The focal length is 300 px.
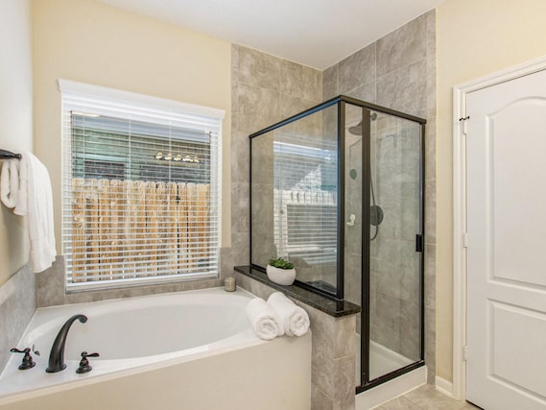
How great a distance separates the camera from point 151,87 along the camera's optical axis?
2.31 meters

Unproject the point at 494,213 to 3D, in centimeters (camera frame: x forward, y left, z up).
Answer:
(186, -133, -5)

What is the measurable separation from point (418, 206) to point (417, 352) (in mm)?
1059

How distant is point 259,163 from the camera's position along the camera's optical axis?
103 inches

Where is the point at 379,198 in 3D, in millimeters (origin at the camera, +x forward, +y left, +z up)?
(2038, -712, 45)

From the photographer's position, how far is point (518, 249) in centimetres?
176

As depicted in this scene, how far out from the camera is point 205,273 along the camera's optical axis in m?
2.56

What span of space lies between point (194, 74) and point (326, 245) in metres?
1.77

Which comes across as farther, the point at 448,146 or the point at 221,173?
the point at 221,173

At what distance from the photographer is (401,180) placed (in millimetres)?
2181

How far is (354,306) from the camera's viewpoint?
1718 mm

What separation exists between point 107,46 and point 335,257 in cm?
220

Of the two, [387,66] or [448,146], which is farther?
[387,66]

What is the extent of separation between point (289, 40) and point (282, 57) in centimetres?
29

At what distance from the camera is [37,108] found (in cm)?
195

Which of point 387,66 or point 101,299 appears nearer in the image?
point 101,299

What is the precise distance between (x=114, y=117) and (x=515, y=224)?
271cm

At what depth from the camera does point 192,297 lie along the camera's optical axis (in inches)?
91.6

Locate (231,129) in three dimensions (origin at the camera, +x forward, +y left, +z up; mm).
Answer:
(2652, 370, 674)

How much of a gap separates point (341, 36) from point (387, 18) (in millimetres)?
380

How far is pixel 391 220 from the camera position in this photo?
2.13 metres
